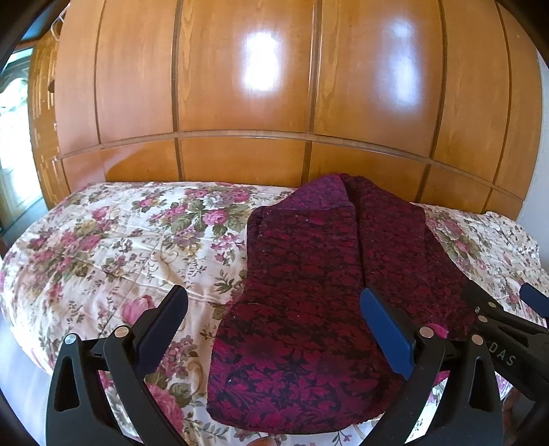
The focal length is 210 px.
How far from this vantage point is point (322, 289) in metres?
0.199

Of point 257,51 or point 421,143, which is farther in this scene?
point 421,143

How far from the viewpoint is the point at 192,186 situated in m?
0.560

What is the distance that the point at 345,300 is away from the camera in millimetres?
187

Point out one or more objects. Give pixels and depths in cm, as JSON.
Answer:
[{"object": "dark red patterned garment", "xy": [308, 292], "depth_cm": 19.7}, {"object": "floral bedspread", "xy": [120, 240], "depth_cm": 37.0}]

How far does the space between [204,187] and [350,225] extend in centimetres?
41.0

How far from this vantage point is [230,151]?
582 millimetres

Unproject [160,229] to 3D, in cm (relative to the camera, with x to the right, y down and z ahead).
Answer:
(-23.5, -0.5, 41.0)

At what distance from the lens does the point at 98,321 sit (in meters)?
0.214

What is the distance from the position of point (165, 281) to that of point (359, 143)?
55.5cm

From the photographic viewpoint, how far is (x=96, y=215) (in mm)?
444

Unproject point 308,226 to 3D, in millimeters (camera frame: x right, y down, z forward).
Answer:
(50, -7, 295)

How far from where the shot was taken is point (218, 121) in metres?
0.530

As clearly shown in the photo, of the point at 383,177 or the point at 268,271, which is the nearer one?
the point at 268,271

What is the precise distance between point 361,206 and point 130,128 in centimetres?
75.6

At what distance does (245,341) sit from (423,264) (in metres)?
0.240

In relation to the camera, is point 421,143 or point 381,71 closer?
point 381,71

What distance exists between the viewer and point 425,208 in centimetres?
52.8
